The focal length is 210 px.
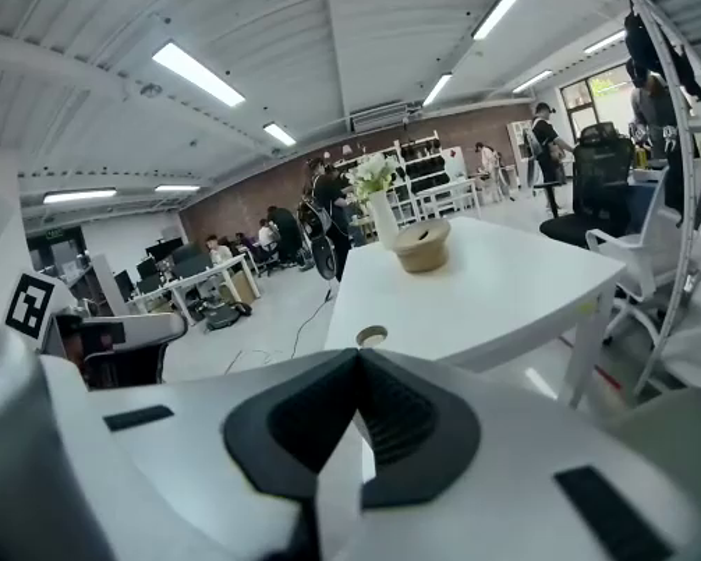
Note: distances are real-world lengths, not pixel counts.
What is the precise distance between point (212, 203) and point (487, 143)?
23.359 feet

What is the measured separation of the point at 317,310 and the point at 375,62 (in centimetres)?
350.3

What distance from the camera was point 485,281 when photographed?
0.40m

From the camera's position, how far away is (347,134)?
4129mm

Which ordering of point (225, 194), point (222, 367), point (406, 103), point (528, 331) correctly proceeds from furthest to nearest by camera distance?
point (225, 194) > point (406, 103) > point (222, 367) > point (528, 331)

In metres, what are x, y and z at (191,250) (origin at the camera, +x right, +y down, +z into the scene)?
(-2.381, -0.376, 2.712)

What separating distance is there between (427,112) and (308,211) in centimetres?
416.9

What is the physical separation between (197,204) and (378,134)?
16.730 ft

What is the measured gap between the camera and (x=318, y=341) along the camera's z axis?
1792mm

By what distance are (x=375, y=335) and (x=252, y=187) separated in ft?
17.46

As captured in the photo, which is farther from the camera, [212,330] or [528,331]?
[212,330]

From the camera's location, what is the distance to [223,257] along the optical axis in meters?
3.23

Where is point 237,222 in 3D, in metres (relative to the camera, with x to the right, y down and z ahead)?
(-2.862, -1.386, 4.801)

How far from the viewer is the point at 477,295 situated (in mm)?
370

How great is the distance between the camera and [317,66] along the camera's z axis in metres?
1.89

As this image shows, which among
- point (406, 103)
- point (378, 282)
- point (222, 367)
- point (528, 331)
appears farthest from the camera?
point (406, 103)

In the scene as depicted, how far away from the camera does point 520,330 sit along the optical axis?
263 millimetres

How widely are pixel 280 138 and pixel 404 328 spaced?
4.15 metres

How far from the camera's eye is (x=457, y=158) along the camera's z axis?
12.978 feet

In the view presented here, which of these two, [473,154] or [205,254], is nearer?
[205,254]

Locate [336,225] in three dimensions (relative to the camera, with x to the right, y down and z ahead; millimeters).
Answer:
(-146, -565, 2102)

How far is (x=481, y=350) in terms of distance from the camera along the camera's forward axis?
275mm
